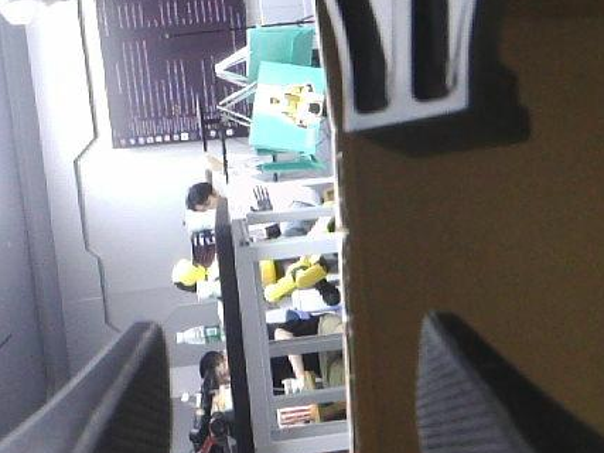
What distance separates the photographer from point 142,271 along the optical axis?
5309 mm

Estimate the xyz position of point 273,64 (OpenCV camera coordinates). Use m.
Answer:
(-0.145, -0.832, 3.538)

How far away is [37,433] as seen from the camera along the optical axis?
0.270ft

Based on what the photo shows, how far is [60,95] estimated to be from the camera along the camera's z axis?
5059mm

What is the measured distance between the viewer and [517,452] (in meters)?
0.079

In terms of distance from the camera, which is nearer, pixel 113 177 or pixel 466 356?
pixel 466 356

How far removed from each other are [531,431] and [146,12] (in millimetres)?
5255

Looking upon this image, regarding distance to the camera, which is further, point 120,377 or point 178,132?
point 178,132

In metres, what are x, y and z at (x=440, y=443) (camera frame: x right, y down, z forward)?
(0.021, 0.032, 0.107)

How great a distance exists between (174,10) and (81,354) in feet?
8.872

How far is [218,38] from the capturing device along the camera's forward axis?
5025mm

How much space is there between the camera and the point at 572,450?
0.079 meters

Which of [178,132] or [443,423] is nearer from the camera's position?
[443,423]

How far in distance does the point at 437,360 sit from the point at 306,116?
3522 millimetres

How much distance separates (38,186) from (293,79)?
2.522 m

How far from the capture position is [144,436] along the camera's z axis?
103mm

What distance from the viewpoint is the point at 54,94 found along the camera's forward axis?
5.056 metres

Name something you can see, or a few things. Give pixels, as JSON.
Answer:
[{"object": "board", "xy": [576, 204]}]
